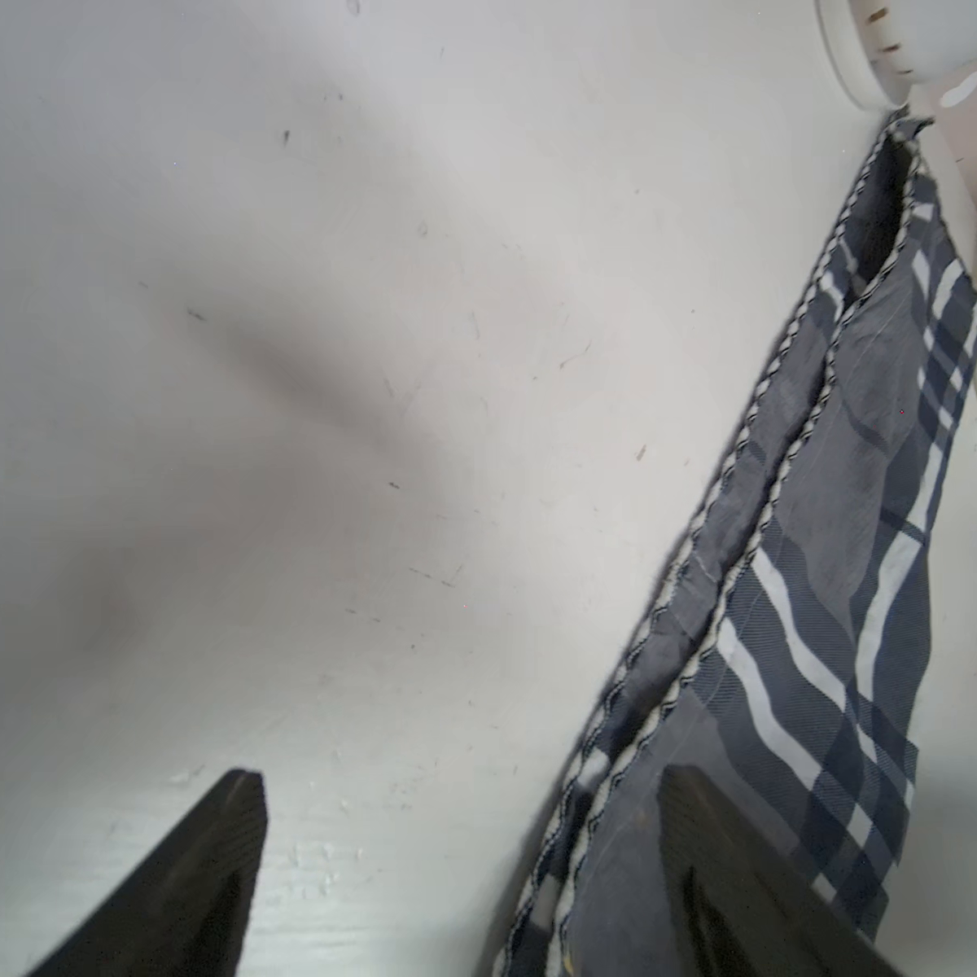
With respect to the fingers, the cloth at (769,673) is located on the right.
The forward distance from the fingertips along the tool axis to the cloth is twelve centimetres.
